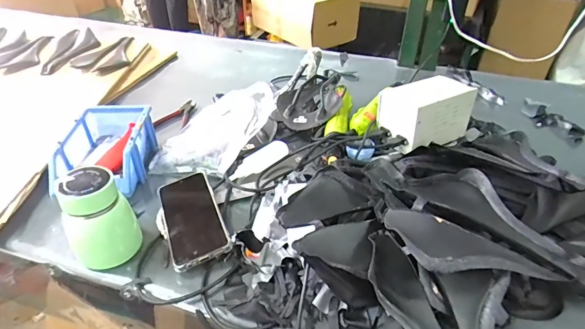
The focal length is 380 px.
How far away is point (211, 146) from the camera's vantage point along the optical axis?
64.1 cm

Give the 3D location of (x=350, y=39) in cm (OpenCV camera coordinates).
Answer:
(34.8, -75.3, 230.6)

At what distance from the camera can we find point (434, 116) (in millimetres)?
657

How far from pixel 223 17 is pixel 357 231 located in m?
2.255

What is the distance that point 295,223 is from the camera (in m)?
0.473

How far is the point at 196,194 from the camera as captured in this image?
22.64 inches

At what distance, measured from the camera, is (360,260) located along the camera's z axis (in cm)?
44.2

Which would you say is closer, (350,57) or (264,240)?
(264,240)

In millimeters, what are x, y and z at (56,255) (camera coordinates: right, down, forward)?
(-339, 132, 552)

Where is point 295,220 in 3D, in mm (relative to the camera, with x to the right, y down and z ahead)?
(3, 69, 476)

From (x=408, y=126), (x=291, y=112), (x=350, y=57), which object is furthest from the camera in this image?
(x=350, y=57)

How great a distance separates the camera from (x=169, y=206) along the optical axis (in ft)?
1.803

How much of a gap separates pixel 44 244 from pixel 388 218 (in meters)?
0.487

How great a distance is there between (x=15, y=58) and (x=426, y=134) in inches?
38.34

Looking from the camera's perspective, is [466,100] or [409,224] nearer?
[409,224]

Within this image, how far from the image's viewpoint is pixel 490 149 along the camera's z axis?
0.614 meters

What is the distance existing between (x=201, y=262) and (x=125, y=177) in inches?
7.57

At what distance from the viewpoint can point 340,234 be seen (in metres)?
0.466

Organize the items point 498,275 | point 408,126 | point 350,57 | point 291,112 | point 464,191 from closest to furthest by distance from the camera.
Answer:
1. point 498,275
2. point 464,191
3. point 408,126
4. point 291,112
5. point 350,57

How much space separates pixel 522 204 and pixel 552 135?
36.1 cm

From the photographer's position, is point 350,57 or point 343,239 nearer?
point 343,239

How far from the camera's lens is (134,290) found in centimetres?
48.0

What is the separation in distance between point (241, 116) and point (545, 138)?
0.615m
